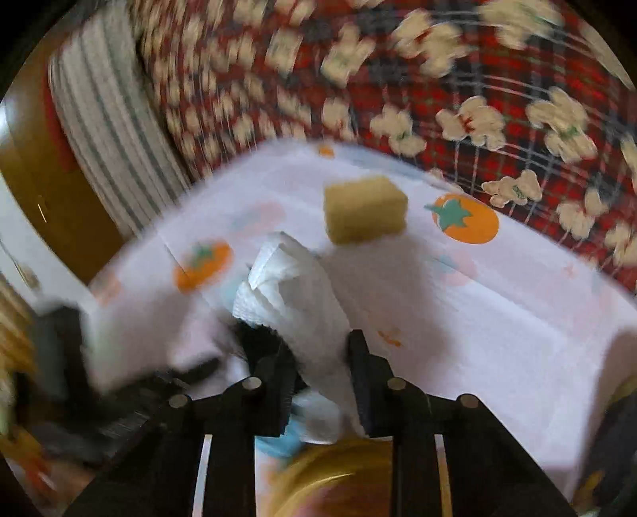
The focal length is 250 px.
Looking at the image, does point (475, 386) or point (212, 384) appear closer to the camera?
point (475, 386)

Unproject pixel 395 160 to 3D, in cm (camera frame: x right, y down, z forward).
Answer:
(10.2, -15.6, 30.0)

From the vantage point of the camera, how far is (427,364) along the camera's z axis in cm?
16.5

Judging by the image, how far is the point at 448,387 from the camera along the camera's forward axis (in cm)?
15.1

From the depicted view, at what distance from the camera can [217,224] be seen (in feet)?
1.08

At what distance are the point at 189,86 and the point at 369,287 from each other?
2.400ft

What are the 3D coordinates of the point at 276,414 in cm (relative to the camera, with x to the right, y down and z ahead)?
(-1.4, 4.5, 6.7)

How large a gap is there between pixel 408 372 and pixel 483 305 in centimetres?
9.4

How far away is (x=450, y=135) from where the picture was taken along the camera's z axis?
0.21m

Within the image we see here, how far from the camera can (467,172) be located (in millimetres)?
234

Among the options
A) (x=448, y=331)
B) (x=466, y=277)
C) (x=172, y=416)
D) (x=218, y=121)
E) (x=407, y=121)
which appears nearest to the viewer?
(x=172, y=416)

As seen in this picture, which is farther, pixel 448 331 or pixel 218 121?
pixel 218 121

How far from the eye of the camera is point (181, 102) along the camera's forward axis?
524 millimetres

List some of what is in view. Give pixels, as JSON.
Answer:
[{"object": "crumpled white paper towel", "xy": [299, 294]}]

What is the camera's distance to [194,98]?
494 mm

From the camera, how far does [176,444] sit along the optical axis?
4.6 cm

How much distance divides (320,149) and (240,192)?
0.516ft

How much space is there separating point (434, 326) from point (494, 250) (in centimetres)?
12.0
